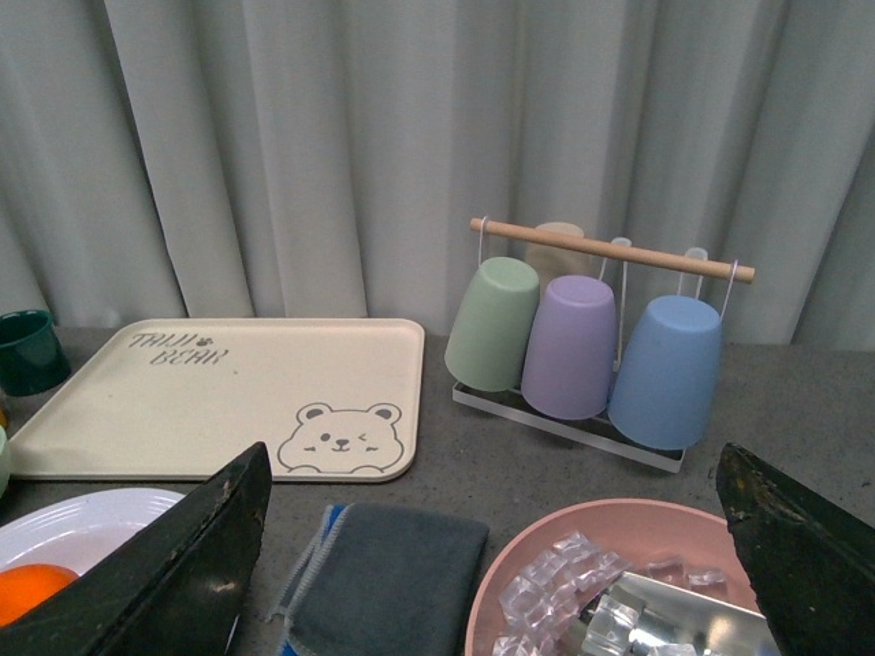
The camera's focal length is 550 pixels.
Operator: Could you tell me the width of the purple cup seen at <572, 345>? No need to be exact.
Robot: 7 cm
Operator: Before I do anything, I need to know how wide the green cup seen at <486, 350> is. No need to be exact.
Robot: 7 cm
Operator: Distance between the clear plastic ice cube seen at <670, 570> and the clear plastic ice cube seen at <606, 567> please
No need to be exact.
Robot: 4 cm
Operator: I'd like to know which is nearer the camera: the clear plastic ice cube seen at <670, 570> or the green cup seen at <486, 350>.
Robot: the clear plastic ice cube
